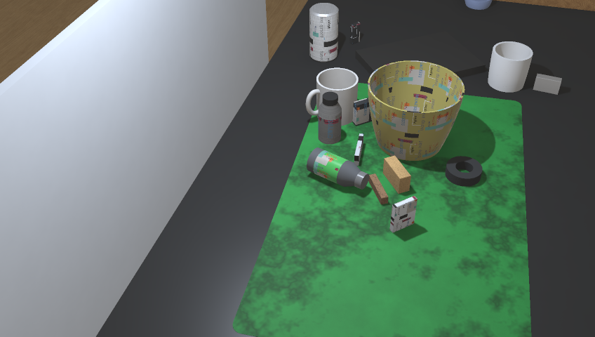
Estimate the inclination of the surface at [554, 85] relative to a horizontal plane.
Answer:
90 degrees
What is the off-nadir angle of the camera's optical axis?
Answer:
50 degrees
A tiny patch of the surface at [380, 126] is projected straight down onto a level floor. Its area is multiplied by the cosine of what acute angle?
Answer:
79 degrees
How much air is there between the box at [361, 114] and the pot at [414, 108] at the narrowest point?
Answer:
17 millimeters
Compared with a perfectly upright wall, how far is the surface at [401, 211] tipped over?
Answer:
0 degrees
